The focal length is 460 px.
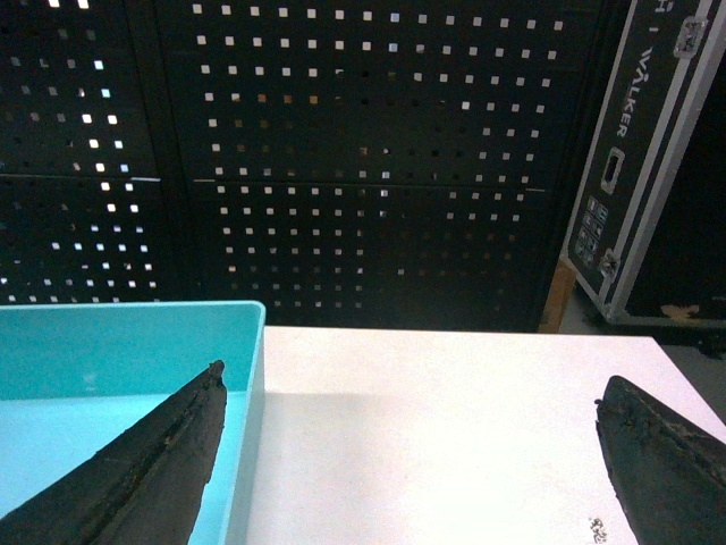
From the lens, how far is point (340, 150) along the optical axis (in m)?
0.697

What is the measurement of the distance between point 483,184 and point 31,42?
671 millimetres

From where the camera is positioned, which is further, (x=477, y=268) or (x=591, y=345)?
(x=477, y=268)

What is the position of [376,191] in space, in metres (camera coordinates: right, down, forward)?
(0.009, -0.146, 0.734)

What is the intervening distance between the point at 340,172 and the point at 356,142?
5.3cm

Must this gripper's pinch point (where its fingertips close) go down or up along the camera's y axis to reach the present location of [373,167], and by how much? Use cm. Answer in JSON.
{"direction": "up", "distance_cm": 20.3}

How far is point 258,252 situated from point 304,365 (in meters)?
0.359

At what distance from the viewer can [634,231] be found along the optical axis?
131.0 cm

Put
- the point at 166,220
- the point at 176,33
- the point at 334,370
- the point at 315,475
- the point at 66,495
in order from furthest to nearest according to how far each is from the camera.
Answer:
the point at 166,220
the point at 176,33
the point at 334,370
the point at 315,475
the point at 66,495

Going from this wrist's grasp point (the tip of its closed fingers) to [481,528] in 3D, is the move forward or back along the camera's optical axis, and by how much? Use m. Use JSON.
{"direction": "forward", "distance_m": 0.242}

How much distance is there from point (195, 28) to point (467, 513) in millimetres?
653

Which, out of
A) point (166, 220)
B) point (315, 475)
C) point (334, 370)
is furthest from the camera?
point (166, 220)

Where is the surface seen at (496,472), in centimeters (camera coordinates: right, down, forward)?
(10.6, 16.2, 38.3)

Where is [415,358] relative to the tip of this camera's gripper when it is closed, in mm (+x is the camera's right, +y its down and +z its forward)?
(40, 60, 392)

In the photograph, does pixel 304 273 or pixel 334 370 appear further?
pixel 304 273

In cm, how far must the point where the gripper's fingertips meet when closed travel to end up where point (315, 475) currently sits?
30.8

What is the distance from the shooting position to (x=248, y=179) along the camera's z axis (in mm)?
717

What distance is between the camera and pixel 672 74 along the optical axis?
1.159 metres

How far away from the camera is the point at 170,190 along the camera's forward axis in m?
0.721

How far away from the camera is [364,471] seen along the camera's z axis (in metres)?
0.378

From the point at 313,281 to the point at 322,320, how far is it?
0.087 metres

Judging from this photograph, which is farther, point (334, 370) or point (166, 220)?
point (166, 220)

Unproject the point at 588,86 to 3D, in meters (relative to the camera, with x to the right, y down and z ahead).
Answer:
(0.316, -0.284, 0.656)

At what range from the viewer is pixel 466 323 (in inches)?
34.15

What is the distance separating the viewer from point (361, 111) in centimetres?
66.8

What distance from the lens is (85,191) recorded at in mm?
719

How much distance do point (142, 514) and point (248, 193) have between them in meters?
0.700
